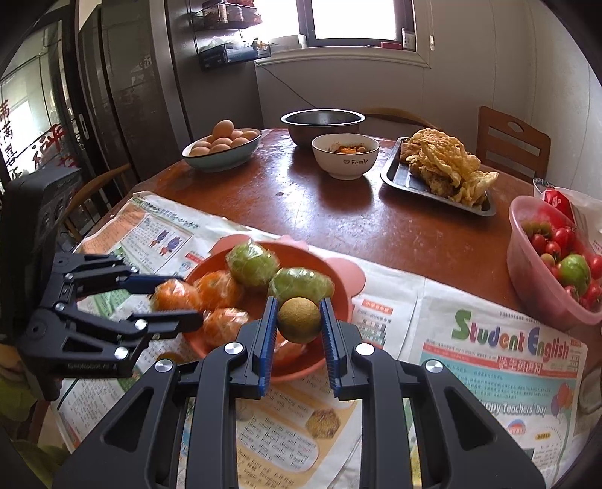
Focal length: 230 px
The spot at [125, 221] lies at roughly 355 mm from the camera.
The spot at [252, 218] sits 316 mm from the camera.
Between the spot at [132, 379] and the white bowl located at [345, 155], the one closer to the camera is the spot at [132, 379].
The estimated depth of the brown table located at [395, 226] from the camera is 281 mm.
